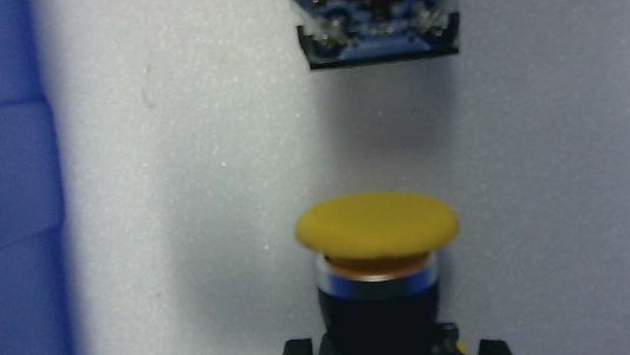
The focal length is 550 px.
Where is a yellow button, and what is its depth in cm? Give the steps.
Pixel: (362, 224)
Edges: (297, 225), (456, 225)
Span in pixels = 456 - 297 = 159 px
Real span: about 3.9 cm
Distance from the camera = focal length * real span / span in pixels = 550 * 3.9 / 159 = 13.5 cm
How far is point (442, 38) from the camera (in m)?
0.117
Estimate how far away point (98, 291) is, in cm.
15.3
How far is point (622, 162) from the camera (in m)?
0.150
